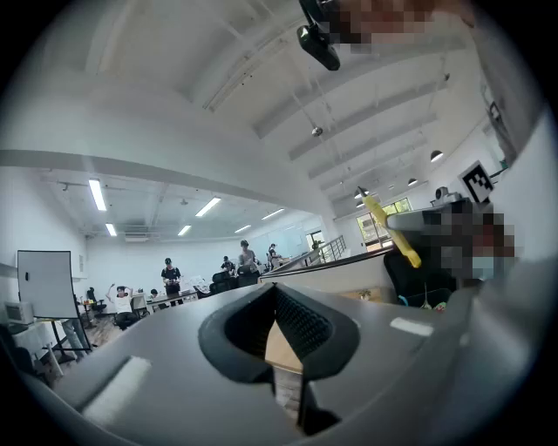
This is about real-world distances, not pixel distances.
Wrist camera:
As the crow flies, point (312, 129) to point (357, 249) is 655 cm.
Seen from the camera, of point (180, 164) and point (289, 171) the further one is point (289, 171).
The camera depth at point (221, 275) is 214 cm.
